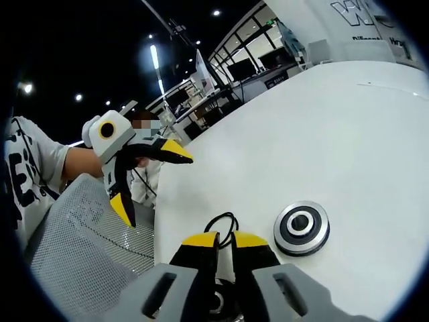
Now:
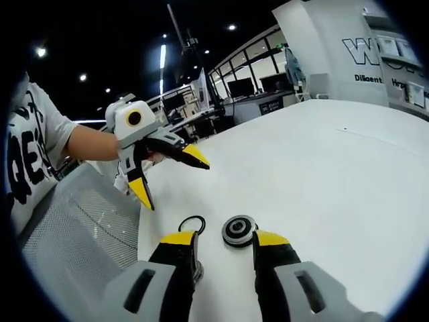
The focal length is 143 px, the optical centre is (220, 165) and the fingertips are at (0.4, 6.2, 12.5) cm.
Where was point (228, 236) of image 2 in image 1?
[284, 240]
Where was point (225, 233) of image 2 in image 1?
[280, 236]
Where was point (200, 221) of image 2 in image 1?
[230, 219]
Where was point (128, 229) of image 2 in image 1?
[142, 239]
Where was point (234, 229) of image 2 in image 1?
[296, 229]
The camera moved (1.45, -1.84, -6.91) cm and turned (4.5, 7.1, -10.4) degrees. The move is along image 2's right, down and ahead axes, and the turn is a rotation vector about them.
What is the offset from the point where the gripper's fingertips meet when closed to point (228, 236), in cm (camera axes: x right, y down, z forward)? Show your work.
Same point in image 1: (284, 240)
Lens distortion: too large to triangulate
Depth by eye ~ 15.2 cm
Right of the camera ~ 0.9 cm
Down from the camera ~ 8.3 cm
Offset = (right, down, depth) - fingertips = (0.9, 8.3, 15.2) - (0.4, 6.2, 12.5) = (0.5, 2.1, 2.7) cm
Between the fingers? no
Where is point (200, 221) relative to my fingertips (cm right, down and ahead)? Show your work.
Same point in image 1: (230, 219)
Lens distortion: too large to triangulate
Depth by eye ~ 21.2 cm
Right of the camera ~ -3.2 cm
Down from the camera ~ 9.0 cm
Offset = (right, down, depth) - fingertips = (-3.2, 9.0, 21.2) - (0.4, 6.2, 12.5) = (-3.6, 2.8, 8.7) cm
Between the fingers? no
